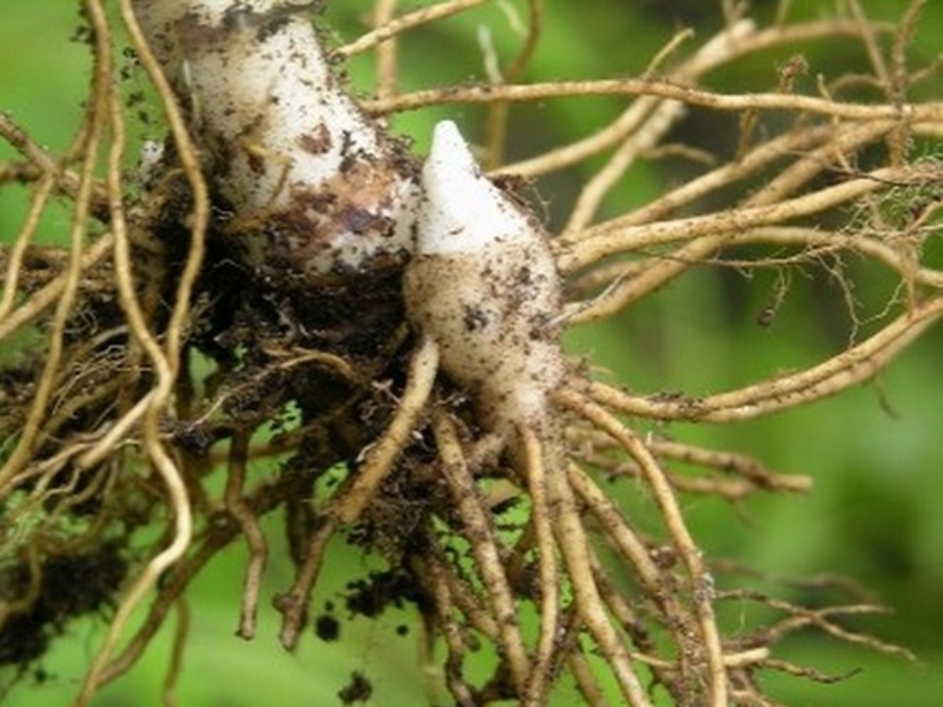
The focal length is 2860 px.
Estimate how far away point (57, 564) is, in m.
0.332
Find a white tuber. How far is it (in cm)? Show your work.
Position in the image: (484, 288)
Edges: (438, 126), (523, 424)
Apparent size = √((523 − 438)² + (424 − 126)²) = 310 px
Physical size ≈ 3.1 cm
Distance = focal length × physical size ÷ apparent size = 2860 × 3.1 ÷ 310 = 28.6 cm
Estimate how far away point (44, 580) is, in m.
0.333
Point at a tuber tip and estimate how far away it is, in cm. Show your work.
Position in the image: (461, 200)
Edges: (436, 125), (482, 245)
Apparent size = √((482 − 436)² + (245 − 125)²) = 129 px
Physical size ≈ 1.3 cm
Distance = focal length × physical size ÷ apparent size = 2860 × 1.3 ÷ 129 = 28.8 cm
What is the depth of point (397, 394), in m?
0.296
